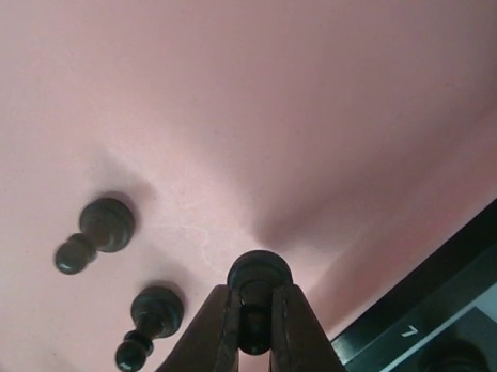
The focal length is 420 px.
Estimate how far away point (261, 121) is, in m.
0.103
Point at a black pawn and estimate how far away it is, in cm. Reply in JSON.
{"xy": [157, 310], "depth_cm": 11.9}
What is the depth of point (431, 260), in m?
0.093
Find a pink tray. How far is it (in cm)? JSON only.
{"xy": [313, 84], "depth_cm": 9.8}
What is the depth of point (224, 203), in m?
0.111
